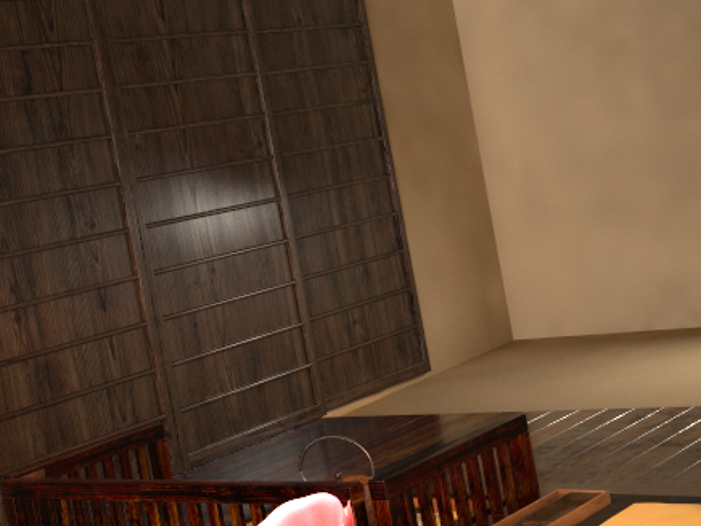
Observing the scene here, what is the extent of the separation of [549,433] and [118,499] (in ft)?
8.17

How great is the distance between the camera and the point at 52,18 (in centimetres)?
548

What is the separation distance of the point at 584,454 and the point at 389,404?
194cm

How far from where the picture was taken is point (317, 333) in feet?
21.8

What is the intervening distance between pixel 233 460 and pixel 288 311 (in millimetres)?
857

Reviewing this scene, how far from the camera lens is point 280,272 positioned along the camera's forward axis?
642cm

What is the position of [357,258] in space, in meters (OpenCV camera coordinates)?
(0.03, -0.02, 6.95)

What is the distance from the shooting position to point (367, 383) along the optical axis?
6.88 m

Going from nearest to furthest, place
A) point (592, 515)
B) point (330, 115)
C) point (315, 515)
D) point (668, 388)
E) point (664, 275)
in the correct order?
point (315, 515) < point (592, 515) < point (668, 388) < point (330, 115) < point (664, 275)

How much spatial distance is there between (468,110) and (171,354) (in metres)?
2.77

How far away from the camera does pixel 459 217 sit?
25.3ft

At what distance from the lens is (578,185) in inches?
300

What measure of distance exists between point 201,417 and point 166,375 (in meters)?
0.28

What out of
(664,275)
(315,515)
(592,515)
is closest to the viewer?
(315,515)

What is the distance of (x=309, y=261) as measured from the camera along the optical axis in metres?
6.65

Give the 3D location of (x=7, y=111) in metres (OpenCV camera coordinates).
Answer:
(-1.29, -0.57, 5.26)

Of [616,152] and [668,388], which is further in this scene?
[616,152]

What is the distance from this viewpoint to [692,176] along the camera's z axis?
7246 millimetres

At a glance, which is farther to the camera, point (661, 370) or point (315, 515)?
point (661, 370)

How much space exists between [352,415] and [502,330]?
1.52 metres

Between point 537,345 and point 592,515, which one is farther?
point 537,345

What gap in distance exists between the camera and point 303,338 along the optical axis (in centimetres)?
650

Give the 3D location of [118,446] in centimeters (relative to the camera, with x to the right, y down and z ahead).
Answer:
(-63, 50, 382)
